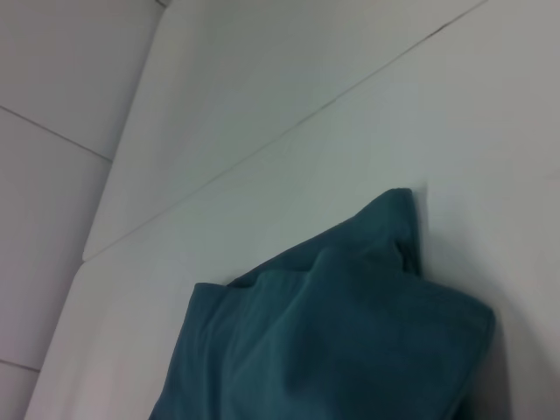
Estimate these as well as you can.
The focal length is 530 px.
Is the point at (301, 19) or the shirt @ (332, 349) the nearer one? shirt @ (332, 349)
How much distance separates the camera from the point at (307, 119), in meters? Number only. 0.46
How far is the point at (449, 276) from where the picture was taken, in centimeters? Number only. 28
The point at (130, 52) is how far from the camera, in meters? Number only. 1.08
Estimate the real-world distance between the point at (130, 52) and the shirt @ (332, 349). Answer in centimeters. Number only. 98
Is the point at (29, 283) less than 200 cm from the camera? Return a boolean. true
